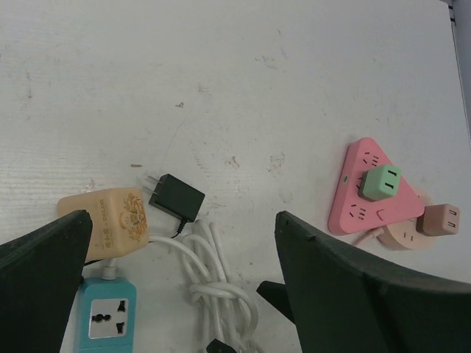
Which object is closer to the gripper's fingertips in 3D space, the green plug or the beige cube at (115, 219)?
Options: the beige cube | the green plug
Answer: the beige cube
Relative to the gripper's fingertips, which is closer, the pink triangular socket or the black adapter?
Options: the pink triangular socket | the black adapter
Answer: the black adapter
